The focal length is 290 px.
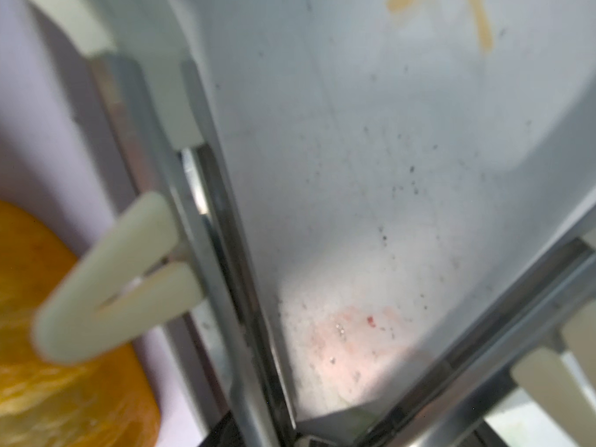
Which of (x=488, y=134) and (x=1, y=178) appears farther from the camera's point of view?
(x=1, y=178)

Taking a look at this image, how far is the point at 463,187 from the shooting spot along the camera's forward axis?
62mm

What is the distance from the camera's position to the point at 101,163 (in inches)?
3.02

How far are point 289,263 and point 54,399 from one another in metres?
0.063

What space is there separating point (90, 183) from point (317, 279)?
5.8 centimetres

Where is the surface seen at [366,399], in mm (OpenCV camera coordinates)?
(22, 53, 88)

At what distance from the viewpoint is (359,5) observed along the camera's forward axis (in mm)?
57

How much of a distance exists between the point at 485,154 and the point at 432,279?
0.030m

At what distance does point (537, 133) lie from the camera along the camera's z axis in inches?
2.18

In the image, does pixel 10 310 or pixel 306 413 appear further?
pixel 306 413

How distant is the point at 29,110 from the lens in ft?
0.250

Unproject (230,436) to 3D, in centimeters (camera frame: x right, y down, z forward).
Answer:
(-1.8, 5.4, 7.9)

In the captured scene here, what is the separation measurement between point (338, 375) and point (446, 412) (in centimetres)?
3.7

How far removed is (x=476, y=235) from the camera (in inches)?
2.55

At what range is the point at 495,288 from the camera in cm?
6.8

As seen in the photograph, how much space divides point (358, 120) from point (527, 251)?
4.9 centimetres

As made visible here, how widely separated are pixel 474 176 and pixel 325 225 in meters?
0.036

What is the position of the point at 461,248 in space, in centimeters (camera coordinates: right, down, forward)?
(4.0, 0.6, 6.6)

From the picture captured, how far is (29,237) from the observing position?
81 millimetres

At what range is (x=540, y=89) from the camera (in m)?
0.053

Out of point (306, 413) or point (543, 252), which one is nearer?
point (543, 252)
